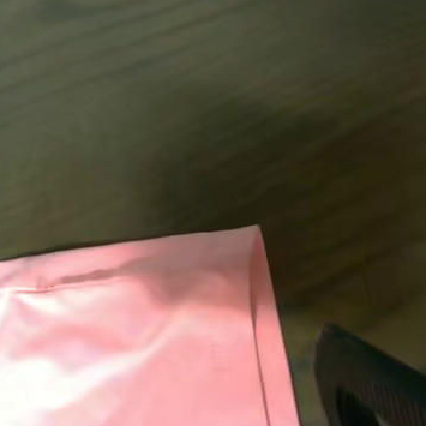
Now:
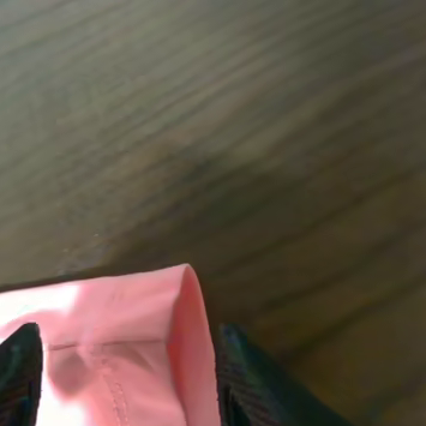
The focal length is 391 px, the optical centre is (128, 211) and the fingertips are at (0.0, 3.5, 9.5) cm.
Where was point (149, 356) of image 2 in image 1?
[237, 277]
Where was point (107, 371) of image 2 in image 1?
[207, 286]
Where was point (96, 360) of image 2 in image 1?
[200, 280]
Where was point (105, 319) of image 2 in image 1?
[204, 257]
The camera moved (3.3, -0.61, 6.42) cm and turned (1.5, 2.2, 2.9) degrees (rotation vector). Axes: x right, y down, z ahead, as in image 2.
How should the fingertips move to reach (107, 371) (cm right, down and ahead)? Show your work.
Same point in image 1: (207, 286)
Lens distortion: small
Without the rotation = (207, 286) rotated by (-1.5, -2.2, -2.9) degrees = (196, 292)
Shift in x = 196 - 107 = 89 px
Pixels from centre = 196 - 128 = 68 px
Depth = (focal length · move right - pixels from centre · move ahead) / shift = (391 · 3.3 - 68 · 6.42) / 89 = (1290.3 - 436.56) / 89 = 853.74 / 89 = 9.6 cm
Right of the camera = (x - centre x) · depth / focal length = (107 - 128) · 9.6 / 391 = -0.5 cm
Down from the camera = (y - centre y) · depth / focal length = (371 - 211) · 9.6 / 391 = 3.9 cm
From the fingertips = (right, down, depth) - fingertips = (-0.5, 3.9, 9.6) - (0.0, 3.5, 9.5) = (-0.5, 0.4, 0.1) cm
Between the fingers? yes
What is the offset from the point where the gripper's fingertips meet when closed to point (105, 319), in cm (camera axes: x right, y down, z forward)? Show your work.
Same point in image 1: (204, 257)
Lens distortion: small
Without the rotation = (204, 257) rotated by (-1.5, -2.2, -2.9) degrees = (191, 264)
Shift in x = 191 - 105 = 86 px
Pixels from centre = 191 - 128 = 63 px
Depth = (focal length · move right - pixels from centre · move ahead) / shift = (391 · 3.3 - 63 · 6.42) / 86 = (1290.3 - 404.46) / 86 = 885.84 / 86 = 10.3 cm
Right of the camera = (x - centre x) · depth / focal length = (105 - 128) · 10.3 / 391 = -0.6 cm
Down from the camera = (y - centre y) · depth / focal length = (319 - 211) · 10.3 / 391 = 2.8 cm
From the fingertips = (right, down, depth) - fingertips = (-0.6, 2.8, 10.3) - (0.0, 3.5, 9.5) = (-0.6, -0.7, 0.8) cm
Between the fingers? maybe
